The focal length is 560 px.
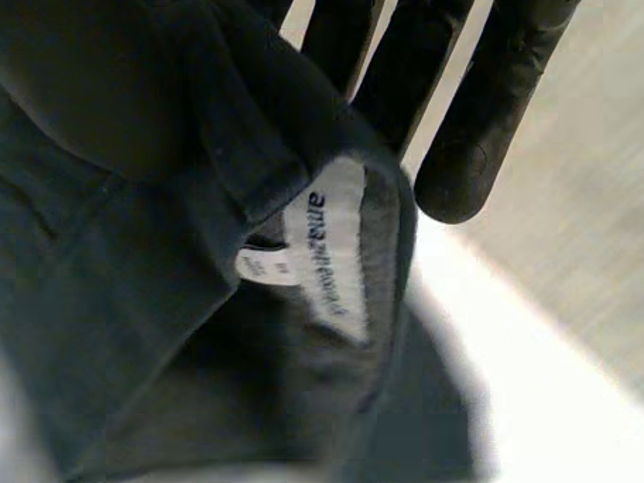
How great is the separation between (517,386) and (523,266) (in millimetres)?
235

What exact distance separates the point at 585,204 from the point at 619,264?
7.8cm

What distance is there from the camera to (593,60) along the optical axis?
2.022ft

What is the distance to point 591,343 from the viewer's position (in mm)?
690

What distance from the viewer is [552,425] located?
486 mm

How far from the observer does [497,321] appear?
59.1cm

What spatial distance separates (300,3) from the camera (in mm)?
725

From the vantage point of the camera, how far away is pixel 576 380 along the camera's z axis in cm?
61.0

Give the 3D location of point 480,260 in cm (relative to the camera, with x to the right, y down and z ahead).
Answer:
(19.8, 2.3, 71.6)

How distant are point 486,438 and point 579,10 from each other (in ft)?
1.550

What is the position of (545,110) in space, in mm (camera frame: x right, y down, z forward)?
(256, -150, 647)

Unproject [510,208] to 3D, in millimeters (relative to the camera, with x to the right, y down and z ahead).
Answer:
(227, -41, 688)

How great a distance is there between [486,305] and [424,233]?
0.349 ft

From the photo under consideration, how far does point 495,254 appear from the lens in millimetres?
709

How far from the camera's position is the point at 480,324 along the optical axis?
0.554 meters

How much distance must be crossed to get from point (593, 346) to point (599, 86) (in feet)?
0.994

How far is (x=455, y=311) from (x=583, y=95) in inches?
11.72

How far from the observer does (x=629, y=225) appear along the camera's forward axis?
0.644 meters
